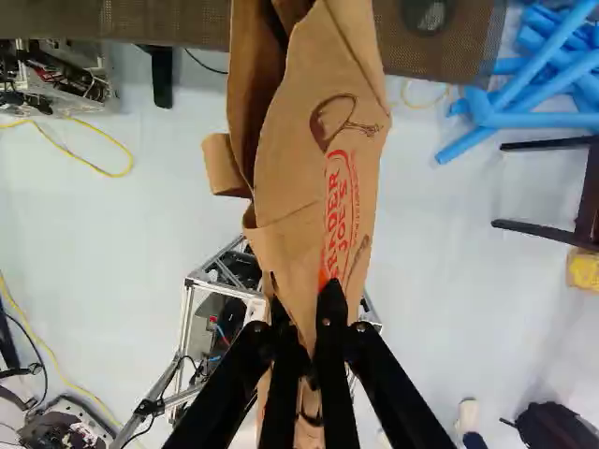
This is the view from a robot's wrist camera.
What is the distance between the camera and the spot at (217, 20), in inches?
Depth: 15.0 inches.

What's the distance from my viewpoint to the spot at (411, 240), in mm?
1123 millimetres.

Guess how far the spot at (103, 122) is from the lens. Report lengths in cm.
I'd say 104.8 centimetres.

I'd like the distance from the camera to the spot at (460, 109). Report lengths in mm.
It's about 937 millimetres away.

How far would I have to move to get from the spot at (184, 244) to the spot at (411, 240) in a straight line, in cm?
Around 117.2 centimetres, point to point.

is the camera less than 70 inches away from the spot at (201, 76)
yes

